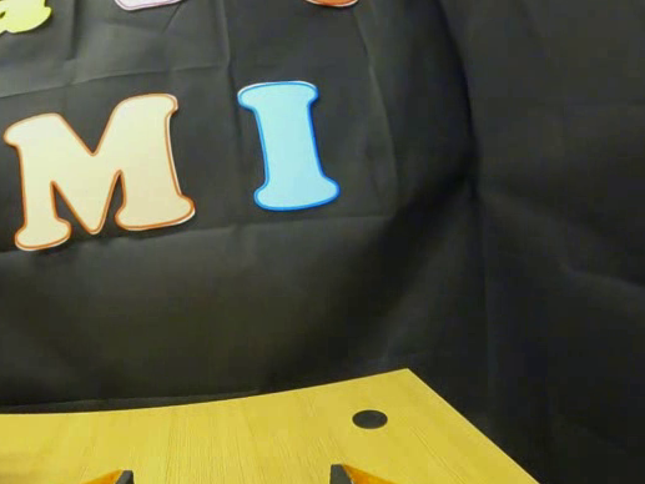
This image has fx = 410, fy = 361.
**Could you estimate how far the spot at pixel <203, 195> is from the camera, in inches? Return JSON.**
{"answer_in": 30}

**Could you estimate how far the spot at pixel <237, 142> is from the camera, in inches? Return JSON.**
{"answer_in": 30}

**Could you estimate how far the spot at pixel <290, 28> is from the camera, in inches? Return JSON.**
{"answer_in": 32}

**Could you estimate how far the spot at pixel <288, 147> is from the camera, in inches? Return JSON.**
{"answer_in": 31}

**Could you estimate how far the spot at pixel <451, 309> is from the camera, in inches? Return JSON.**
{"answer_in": 36}

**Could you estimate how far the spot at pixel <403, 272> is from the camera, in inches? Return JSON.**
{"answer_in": 34}

